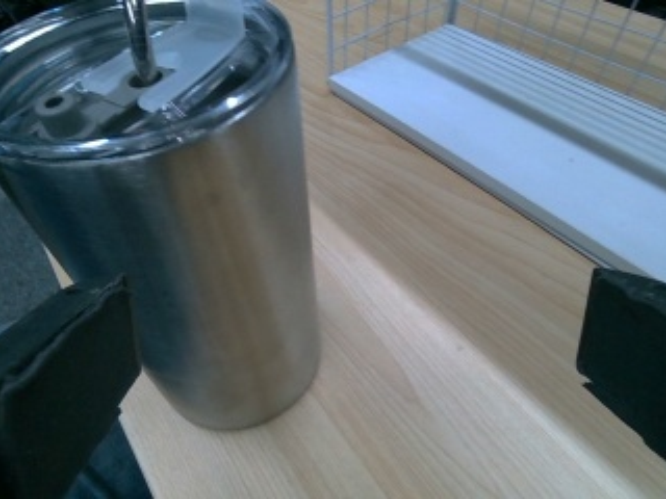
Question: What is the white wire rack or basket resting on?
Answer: It is resting on a light wood-grain surface.

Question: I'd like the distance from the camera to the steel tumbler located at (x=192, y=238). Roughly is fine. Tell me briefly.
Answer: Approximately 12 centimeters.

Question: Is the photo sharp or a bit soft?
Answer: A bit soft and grainy

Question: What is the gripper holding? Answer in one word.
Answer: Nothing

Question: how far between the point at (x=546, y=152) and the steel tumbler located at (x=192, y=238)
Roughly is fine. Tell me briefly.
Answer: Best guess: 28 centimeters.

